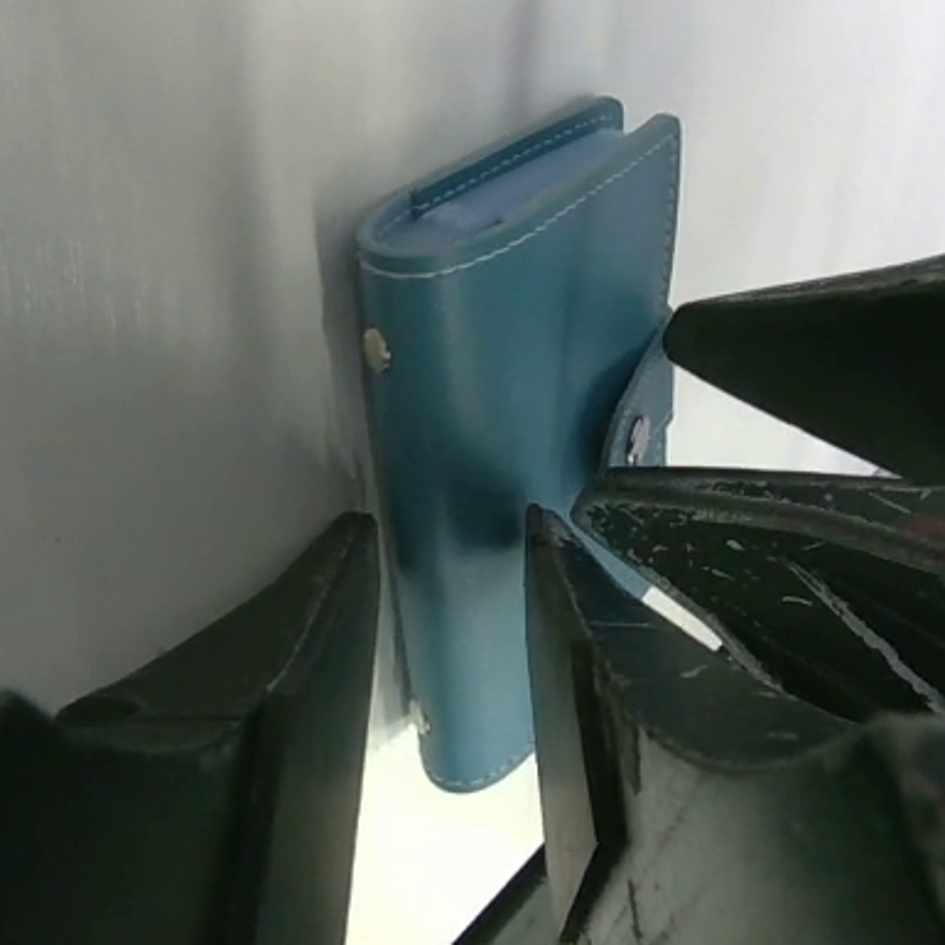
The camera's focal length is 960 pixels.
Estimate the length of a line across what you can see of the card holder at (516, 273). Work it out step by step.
Actual size: about 11.3 cm
Edge pixels: (519, 136), (519, 762)
Size in pixels = 762 - 136 = 626 px
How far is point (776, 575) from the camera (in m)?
0.133
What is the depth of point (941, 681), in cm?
12.3
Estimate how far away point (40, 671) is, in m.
0.111
